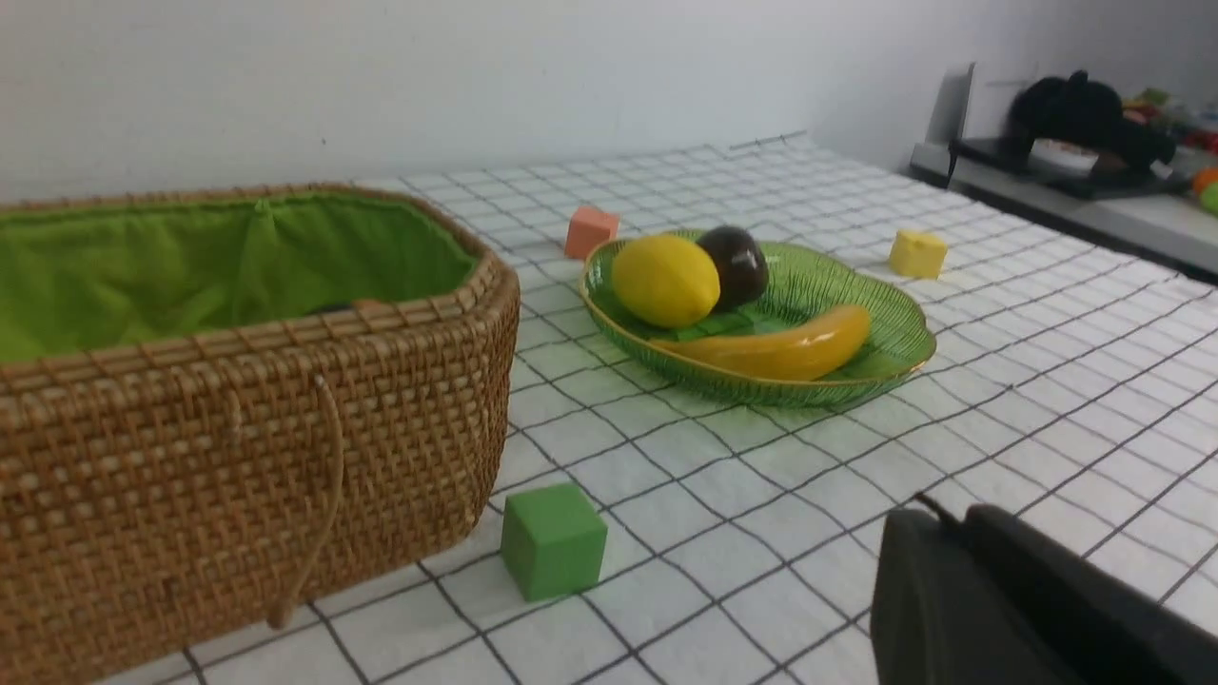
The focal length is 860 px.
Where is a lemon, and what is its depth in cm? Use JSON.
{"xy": [666, 277], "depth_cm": 60.1}
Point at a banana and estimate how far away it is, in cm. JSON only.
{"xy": [801, 353], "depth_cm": 56.7}
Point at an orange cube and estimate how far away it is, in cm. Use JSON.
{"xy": [594, 225], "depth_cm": 73.6}
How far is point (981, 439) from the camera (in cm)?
57.3
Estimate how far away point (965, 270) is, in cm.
87.5
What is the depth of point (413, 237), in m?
0.431
